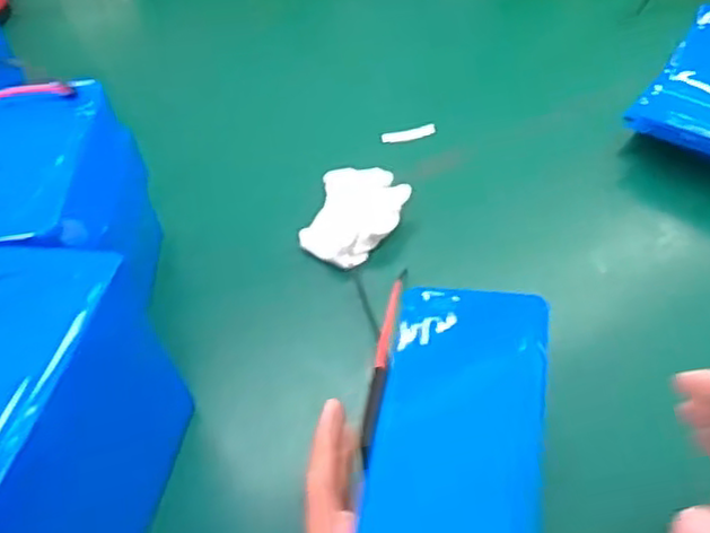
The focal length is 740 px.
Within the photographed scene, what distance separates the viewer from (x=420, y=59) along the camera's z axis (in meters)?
0.73

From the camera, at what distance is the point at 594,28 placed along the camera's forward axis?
728mm

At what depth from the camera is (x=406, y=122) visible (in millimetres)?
675

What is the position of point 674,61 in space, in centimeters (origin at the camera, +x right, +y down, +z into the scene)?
(31.7, -20.2, 67.8)

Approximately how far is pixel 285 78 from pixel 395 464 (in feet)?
1.54

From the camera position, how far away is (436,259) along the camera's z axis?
0.57m

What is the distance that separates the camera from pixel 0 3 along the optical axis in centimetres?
81.4

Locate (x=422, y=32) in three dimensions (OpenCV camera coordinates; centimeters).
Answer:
(7.2, -24.9, 76.9)

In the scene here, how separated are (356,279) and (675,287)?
0.783 feet

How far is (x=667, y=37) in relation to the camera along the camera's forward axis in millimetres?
690

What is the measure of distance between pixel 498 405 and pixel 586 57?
47.9 cm

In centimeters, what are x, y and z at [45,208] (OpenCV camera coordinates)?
(-16.4, -3.5, 45.3)

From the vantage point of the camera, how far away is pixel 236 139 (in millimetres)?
661

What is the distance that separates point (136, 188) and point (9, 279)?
12.7cm

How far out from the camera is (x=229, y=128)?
669mm

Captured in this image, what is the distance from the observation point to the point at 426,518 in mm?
316

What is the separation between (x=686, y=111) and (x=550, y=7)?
9.39 inches
